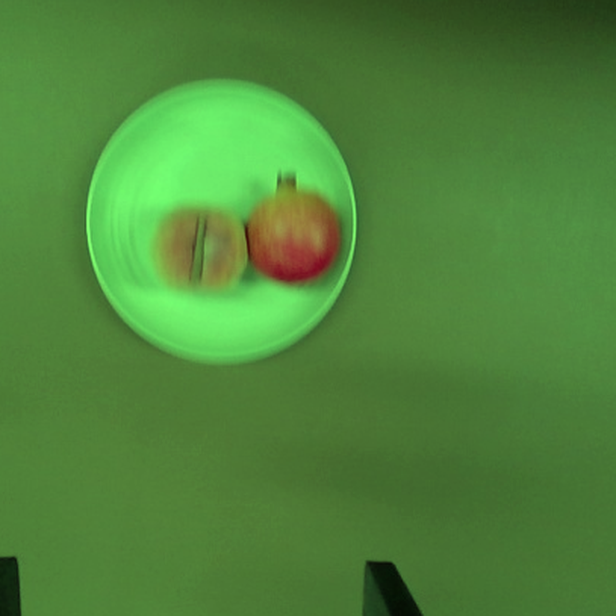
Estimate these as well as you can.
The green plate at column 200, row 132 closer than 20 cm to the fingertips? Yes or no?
No.
